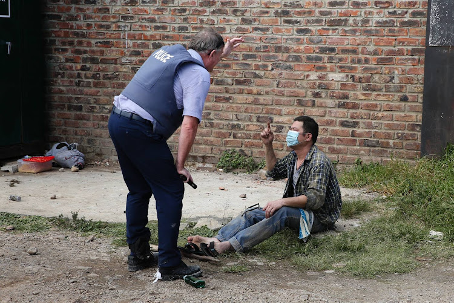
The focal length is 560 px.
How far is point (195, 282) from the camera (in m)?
3.75
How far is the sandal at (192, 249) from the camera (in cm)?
432.8
